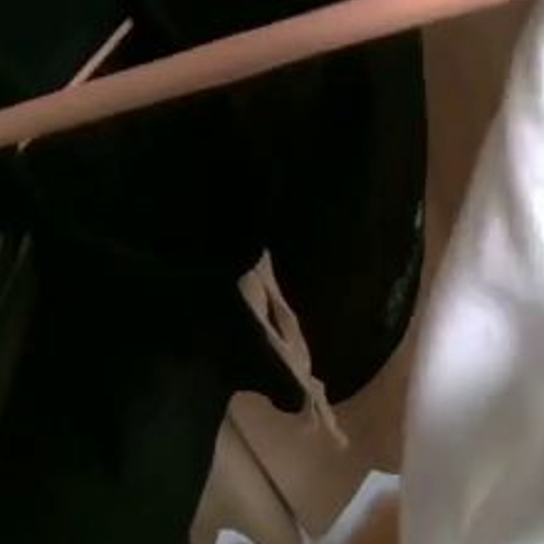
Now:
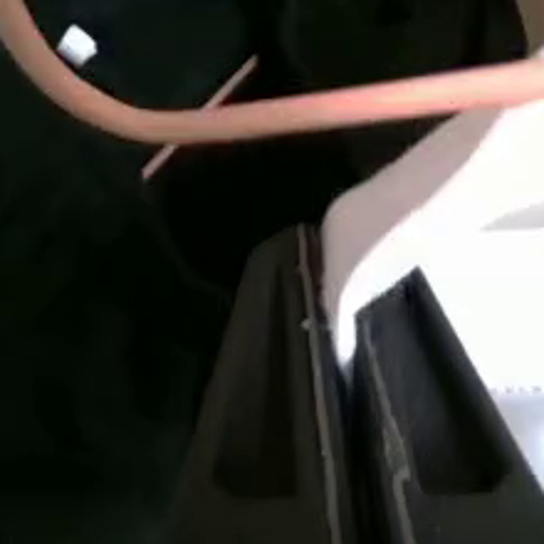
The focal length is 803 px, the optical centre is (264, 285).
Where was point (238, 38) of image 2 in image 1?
[111, 1]
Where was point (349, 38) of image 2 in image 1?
out of view
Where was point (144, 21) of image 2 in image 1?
out of view
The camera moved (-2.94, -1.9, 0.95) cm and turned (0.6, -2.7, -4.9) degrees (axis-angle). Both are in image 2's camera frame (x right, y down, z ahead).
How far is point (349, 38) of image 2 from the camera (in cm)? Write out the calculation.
Match in image 1: out of view, so can't triangulate
Estimated depth ≈ 35.7 cm
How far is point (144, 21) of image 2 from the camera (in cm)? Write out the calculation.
Match in image 1: out of view, so can't triangulate
Estimated depth ≈ 32.7 cm
